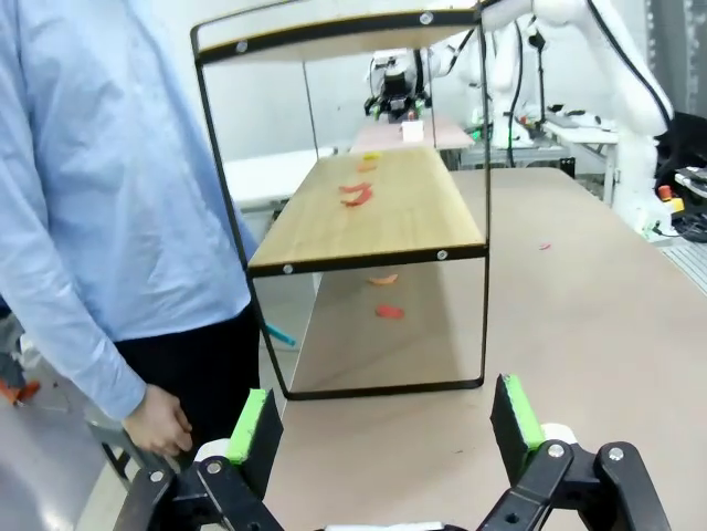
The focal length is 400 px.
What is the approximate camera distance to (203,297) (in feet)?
1.739

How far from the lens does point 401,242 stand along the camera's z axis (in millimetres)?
331

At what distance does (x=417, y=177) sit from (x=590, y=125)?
7.250 ft

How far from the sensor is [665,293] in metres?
0.461

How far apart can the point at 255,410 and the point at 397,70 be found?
897 mm

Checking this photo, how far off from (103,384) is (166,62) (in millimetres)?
435

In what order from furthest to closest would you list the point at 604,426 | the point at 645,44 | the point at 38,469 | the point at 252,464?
the point at 645,44
the point at 38,469
the point at 604,426
the point at 252,464

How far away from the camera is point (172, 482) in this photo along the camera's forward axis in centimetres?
8.8

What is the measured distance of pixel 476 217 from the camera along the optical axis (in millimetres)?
768

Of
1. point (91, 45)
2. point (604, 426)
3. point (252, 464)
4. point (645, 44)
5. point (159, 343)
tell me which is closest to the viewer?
point (252, 464)

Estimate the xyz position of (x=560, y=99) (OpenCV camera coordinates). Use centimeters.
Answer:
(194.2, -162.1, 318.0)

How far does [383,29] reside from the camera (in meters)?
0.236

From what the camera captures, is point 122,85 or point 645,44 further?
point 645,44

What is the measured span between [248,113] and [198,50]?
2946 mm

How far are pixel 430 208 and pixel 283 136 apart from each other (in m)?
3.399

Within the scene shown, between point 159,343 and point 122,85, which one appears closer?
point 122,85

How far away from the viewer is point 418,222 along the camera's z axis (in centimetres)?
36.0

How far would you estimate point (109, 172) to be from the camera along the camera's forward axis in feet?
1.325

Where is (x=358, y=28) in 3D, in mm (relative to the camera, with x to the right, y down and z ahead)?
(3, -164, 236)

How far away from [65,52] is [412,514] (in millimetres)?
586

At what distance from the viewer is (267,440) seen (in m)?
0.123

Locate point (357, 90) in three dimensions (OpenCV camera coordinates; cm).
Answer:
(3.0, -160.9, 331.7)
